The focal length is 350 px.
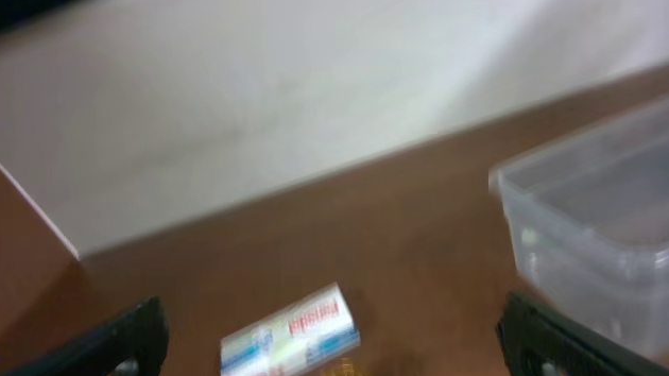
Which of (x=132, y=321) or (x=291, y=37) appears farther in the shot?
(x=291, y=37)

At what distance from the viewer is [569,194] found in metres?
0.31

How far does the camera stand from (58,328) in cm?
48.2

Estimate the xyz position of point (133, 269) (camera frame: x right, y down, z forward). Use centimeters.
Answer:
(-33.2, 13.4, 56.6)

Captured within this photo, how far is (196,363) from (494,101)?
1.932 feet

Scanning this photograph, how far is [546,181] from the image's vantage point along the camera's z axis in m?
0.30

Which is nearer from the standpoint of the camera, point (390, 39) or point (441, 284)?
point (441, 284)

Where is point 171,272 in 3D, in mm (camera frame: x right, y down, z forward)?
(-245, 127, 517)

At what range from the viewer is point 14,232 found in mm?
587

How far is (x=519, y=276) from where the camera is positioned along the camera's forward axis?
30.4cm

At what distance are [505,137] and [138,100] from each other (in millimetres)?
594

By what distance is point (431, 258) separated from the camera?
0.36 metres

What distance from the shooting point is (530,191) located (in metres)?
0.30

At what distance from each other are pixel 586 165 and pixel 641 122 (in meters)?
0.06

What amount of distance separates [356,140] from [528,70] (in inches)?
12.35

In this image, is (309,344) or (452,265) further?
(452,265)

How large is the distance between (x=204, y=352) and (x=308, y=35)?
1.493ft

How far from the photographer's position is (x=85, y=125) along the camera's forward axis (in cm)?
57.5

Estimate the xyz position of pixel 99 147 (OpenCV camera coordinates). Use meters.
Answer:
(-0.405, -0.070, 0.593)

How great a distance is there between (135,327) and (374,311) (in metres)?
0.27

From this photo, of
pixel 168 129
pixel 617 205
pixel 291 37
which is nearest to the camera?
pixel 617 205

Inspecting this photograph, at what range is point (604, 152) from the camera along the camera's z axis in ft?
0.97

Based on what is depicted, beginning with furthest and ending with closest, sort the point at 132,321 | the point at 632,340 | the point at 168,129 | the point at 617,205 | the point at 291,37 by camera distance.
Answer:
the point at 168,129 → the point at 291,37 → the point at 617,205 → the point at 632,340 → the point at 132,321
